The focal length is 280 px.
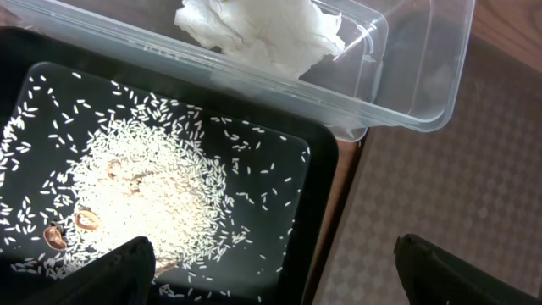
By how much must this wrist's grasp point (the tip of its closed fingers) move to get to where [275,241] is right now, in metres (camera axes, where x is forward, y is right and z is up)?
(0.164, 0.003, -0.049)

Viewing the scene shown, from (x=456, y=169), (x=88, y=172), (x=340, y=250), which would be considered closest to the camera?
(x=88, y=172)

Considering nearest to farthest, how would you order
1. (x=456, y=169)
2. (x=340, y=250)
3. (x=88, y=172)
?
1. (x=88, y=172)
2. (x=340, y=250)
3. (x=456, y=169)

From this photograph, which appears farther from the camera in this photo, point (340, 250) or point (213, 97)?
point (340, 250)

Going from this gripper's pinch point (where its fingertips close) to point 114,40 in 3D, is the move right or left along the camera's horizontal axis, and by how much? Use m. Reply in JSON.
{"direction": "left", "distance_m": 0.089}

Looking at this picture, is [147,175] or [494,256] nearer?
[147,175]

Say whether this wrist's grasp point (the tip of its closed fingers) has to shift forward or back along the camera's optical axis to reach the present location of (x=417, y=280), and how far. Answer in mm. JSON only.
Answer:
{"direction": "back", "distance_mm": 19}

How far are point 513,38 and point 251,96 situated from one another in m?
0.35

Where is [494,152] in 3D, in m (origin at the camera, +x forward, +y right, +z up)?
(0.321, 0.262, 0.000)

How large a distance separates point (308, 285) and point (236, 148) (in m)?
0.15

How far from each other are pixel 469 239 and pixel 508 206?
0.07 metres

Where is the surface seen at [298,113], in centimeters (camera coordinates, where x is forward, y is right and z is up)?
(23.4, 2.2, 3.3)

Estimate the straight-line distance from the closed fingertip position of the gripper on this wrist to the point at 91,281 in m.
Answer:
0.05

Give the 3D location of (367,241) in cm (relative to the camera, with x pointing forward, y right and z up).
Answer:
(28.1, 9.7, -9.1)

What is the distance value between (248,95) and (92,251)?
182 mm

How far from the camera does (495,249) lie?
1.040ft

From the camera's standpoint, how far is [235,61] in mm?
153

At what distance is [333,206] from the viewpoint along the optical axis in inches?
10.78

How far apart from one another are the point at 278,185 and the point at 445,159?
0.20 m

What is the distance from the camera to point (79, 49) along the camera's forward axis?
0.659 feet

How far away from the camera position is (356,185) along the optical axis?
11.00 inches

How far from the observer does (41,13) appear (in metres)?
0.15

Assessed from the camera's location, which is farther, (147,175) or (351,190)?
(351,190)

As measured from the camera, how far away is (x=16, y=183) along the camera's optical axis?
0.21 m

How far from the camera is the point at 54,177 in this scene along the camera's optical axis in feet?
0.72

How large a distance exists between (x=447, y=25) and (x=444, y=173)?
0.17m

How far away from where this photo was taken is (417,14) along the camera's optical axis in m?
0.23
